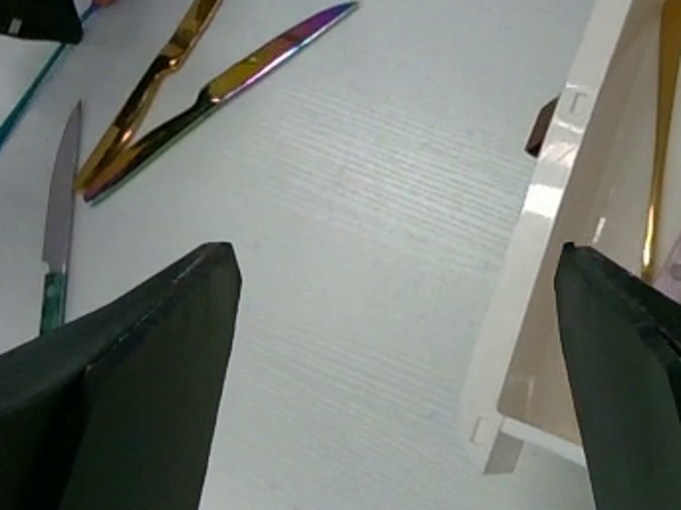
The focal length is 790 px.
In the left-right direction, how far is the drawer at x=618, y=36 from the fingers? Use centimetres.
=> 8.6 to the right
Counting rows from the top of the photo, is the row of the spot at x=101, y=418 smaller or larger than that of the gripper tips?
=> larger
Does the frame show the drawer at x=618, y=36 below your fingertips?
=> no
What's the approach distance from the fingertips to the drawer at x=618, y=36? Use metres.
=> 0.148
